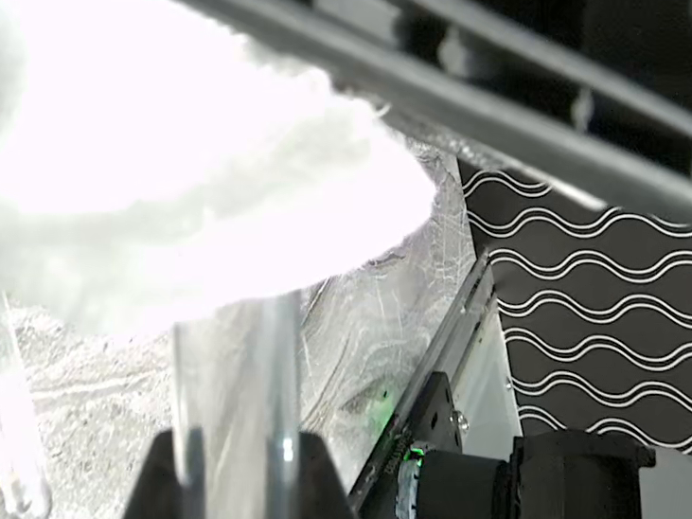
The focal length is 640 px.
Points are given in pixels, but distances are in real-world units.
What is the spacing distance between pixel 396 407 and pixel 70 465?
290 millimetres

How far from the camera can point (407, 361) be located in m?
0.513

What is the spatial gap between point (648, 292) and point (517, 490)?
31.4 cm

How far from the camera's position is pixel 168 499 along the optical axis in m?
0.080

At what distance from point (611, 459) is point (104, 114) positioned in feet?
1.342

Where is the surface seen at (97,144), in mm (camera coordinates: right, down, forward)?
(-26, -11, 61)

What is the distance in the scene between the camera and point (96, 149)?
0.062 m

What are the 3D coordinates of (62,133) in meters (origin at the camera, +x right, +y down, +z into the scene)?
(-0.029, -0.012, 0.059)

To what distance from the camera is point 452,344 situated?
59.9 centimetres

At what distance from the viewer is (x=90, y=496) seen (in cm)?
23.8

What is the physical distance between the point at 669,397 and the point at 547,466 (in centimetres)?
33.1

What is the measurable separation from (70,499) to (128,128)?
20.5 cm

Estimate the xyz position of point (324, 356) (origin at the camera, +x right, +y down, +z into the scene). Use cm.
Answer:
(-1.6, 5.0, 39.6)

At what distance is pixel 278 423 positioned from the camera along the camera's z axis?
8.1 centimetres

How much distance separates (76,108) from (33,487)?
7.38 inches

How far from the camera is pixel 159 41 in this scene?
0.194 feet

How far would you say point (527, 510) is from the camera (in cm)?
42.2

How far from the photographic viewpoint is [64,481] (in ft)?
0.749
